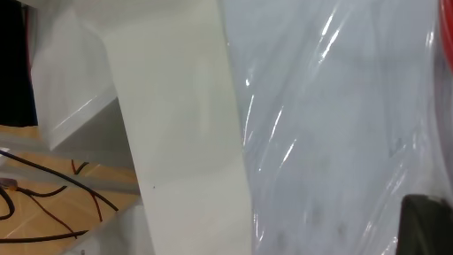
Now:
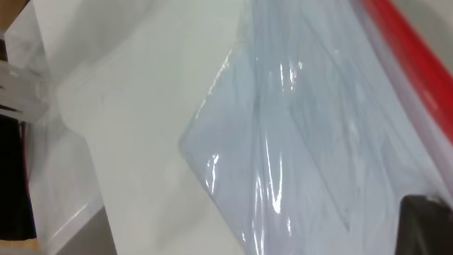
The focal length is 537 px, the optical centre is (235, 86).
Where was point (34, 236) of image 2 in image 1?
[34, 124]
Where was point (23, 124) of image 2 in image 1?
[26, 8]
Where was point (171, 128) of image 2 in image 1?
[205, 43]
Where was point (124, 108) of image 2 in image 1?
[150, 12]
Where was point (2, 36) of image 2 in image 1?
out of view
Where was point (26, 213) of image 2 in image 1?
[28, 101]
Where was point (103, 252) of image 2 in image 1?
[105, 148]
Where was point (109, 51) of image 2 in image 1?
out of view
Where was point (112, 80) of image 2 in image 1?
out of view
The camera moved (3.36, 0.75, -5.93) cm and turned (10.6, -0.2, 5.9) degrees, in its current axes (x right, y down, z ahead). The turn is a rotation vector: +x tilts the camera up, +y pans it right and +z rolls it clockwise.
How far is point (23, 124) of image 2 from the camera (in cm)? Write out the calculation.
Match in image 1: (26, 8)
Lens distortion: small
Without the rotation = (26, 8) rotated by (-10.6, 0.2, -5.9) degrees = (28, 129)
Parallax in x = 28 - 23 = 5 px, too small to triangulate
Depth ≈ 114.3 cm
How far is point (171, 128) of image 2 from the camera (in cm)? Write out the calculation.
Match in image 1: (205, 43)
Lens distortion: small
Without the rotation = (205, 43) rotated by (-10.6, 0.2, -5.9) degrees = (208, 146)
Parallax in x = 208 - 171 = 37 px
Pixels from centre = 208 - 235 = -27 px
Depth = (focal length × move right - pixels from centre × move ahead) / parallax = (537 × 3.36 - (-27) × (-5.93)) / 37 = (1804.32 - 160.11) / 37 = 1644.21 / 37 = 44.4 cm
